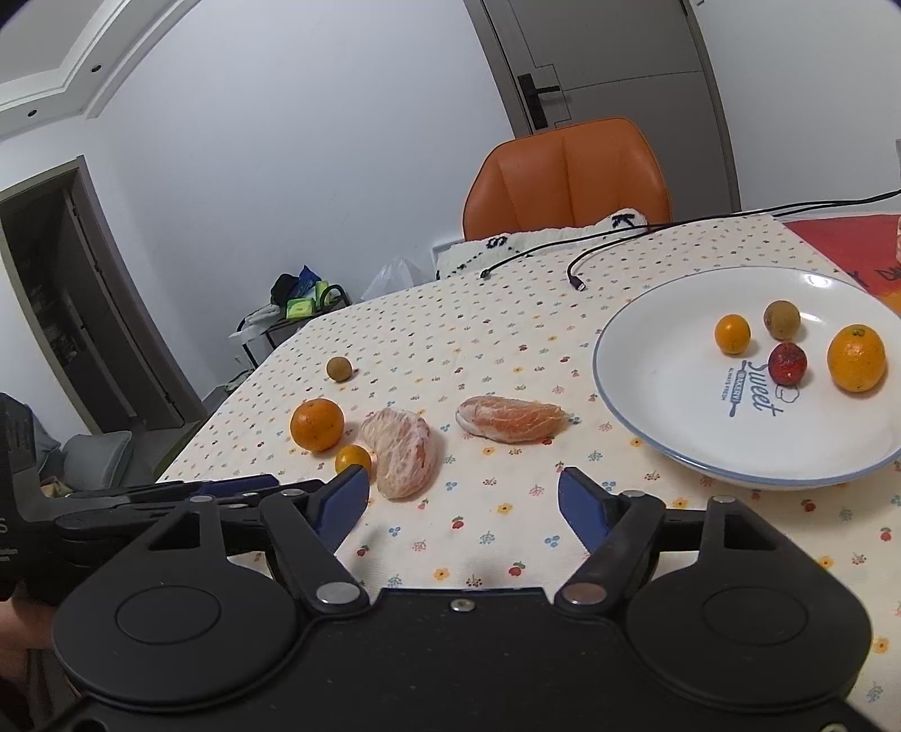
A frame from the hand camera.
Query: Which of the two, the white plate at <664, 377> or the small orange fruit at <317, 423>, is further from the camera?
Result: small orange fruit
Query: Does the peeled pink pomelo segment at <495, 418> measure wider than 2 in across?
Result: no
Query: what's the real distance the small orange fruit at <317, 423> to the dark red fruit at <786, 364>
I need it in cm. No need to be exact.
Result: 32
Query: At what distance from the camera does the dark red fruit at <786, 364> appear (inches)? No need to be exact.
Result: 7
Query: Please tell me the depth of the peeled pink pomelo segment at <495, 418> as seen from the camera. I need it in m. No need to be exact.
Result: 0.25
